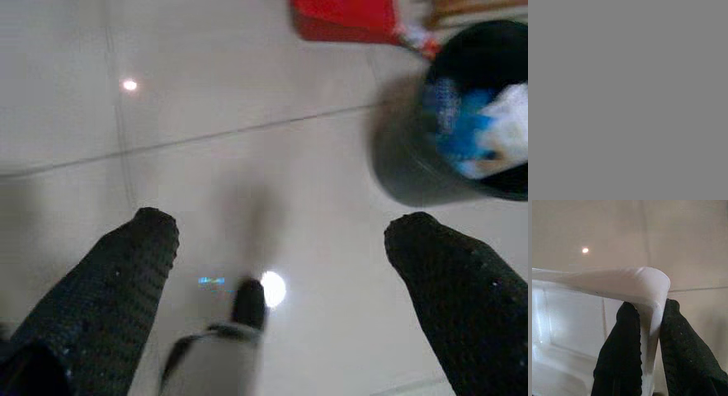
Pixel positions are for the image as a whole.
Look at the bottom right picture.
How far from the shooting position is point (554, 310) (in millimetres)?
203

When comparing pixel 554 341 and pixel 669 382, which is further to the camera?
pixel 554 341

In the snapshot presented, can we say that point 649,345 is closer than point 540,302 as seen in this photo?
Yes

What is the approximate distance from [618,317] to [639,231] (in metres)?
0.637

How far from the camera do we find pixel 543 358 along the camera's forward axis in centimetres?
21.5

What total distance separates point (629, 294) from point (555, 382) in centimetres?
17.4

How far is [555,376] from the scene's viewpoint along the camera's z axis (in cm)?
19.8

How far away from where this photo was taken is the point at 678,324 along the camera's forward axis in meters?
0.070

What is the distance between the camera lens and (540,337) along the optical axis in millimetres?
221

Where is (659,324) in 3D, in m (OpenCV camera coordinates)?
(0.014, 0.013, 0.078)

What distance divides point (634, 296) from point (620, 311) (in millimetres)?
10

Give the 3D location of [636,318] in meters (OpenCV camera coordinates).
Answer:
(0.003, 0.009, 0.076)

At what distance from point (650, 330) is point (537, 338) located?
19.5 centimetres

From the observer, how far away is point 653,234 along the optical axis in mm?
651

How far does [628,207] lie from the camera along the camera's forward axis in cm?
67.2

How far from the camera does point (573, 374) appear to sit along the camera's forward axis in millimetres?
196

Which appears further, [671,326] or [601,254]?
[601,254]
